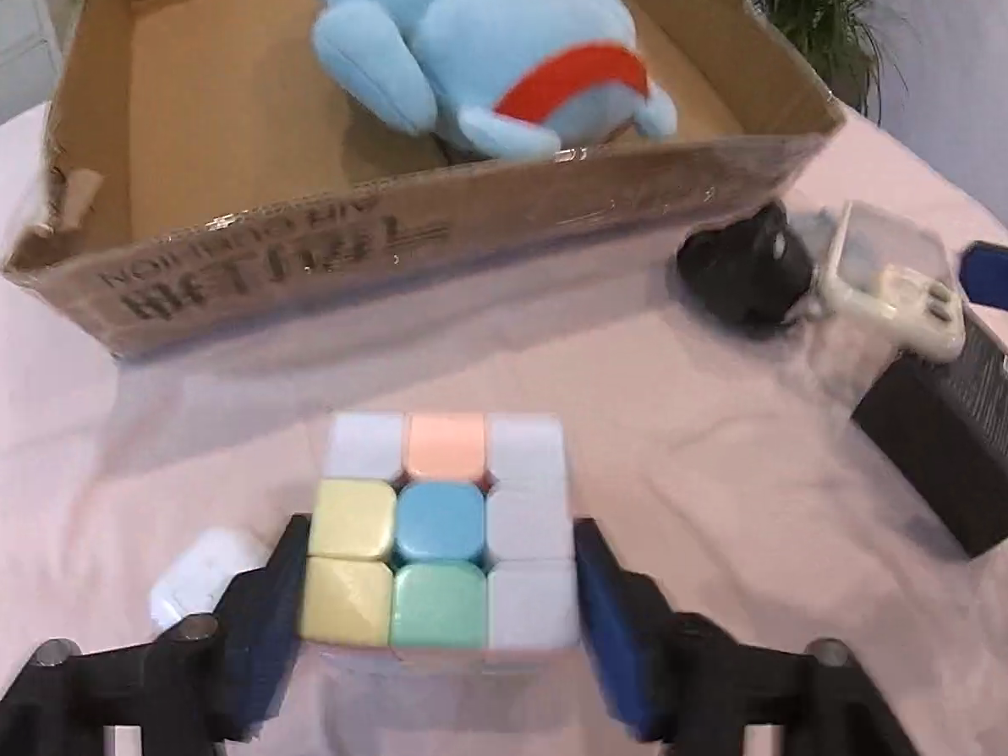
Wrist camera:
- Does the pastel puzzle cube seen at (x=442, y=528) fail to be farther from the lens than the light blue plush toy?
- Yes.
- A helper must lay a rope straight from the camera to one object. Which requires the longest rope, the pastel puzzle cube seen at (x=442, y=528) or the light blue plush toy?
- The light blue plush toy.
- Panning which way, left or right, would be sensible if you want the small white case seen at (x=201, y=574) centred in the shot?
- Left.
